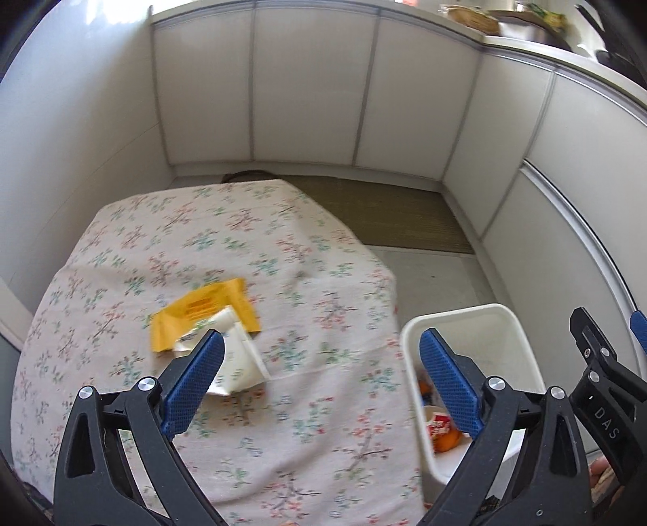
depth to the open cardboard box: Open cardboard box not found.
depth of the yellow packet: 27 cm.
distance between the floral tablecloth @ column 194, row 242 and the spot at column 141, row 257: 9 cm.
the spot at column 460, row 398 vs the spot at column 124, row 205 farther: The spot at column 124, row 205.
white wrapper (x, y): column 239, row 359
